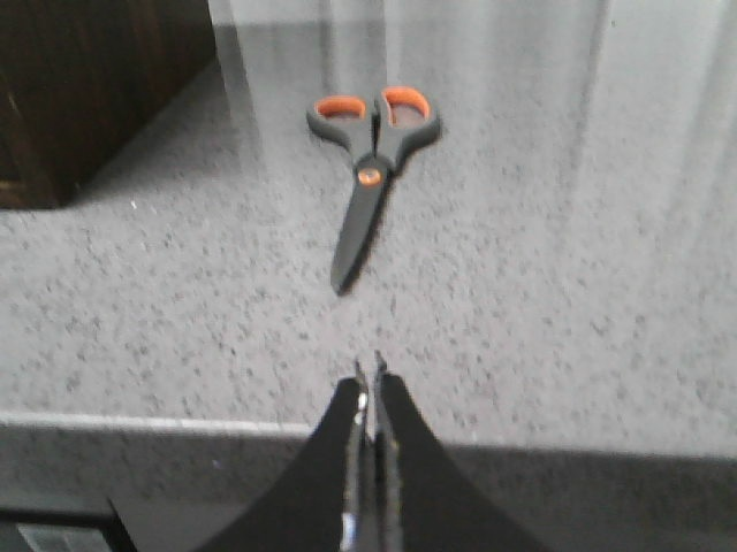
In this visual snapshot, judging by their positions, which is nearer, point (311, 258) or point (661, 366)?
point (661, 366)

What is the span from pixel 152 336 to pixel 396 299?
0.296 feet

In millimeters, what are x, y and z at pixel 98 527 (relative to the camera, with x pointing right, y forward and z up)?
(-116, 240, -111)

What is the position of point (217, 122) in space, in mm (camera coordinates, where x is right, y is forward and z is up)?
(-99, 360, 90)

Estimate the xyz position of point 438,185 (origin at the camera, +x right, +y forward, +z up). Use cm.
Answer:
(3.3, 28.5, 4.0)

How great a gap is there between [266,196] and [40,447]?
5.80 inches

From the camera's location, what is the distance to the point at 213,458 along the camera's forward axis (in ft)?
0.583

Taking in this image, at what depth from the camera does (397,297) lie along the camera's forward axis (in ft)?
0.710

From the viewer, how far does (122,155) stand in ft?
1.064

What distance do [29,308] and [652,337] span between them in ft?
0.755

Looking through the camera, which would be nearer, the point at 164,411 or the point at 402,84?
the point at 164,411

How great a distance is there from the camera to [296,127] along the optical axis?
0.351m

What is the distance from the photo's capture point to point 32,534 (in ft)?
0.800

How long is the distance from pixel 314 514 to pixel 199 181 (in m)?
0.259

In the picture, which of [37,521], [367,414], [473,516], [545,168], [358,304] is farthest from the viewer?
[545,168]

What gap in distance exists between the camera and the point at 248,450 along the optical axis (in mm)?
174

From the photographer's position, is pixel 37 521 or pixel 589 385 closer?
pixel 589 385

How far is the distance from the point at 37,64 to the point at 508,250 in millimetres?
227

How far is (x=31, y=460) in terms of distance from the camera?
7.38 inches

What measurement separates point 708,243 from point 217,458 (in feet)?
0.687

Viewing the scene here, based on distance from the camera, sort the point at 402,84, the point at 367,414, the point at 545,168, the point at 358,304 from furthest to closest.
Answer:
the point at 402,84 > the point at 545,168 > the point at 358,304 > the point at 367,414

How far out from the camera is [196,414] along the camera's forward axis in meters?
0.176

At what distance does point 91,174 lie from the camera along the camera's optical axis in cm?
30.3
